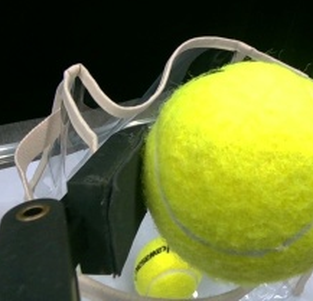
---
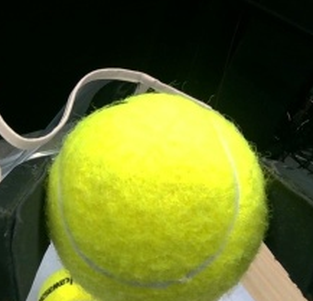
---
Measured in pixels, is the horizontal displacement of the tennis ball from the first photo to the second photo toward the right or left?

left

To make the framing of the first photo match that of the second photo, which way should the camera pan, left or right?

right

